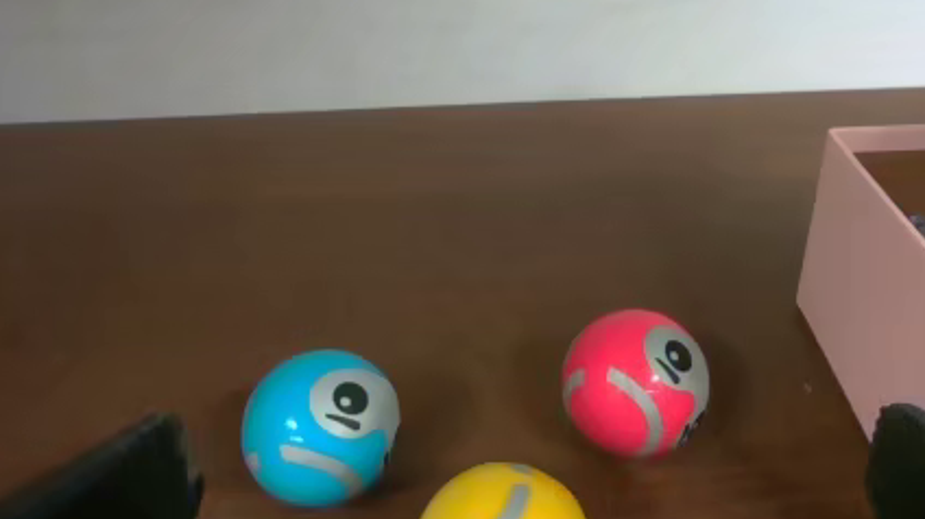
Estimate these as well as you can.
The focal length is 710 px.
Hey, how wide's the red ball at pixel column 635, row 378, in cm?
5.6 centimetres.
How much distance separates the camera from the blue ball at pixel column 321, row 421, in cm?
25.1 centimetres.
The blue ball at pixel column 321, row 421 — how wide is it in reality, in cm?
5.5 centimetres.
depth from camera for the red ball at pixel column 635, row 378
I need it in cm.
26.8 centimetres.
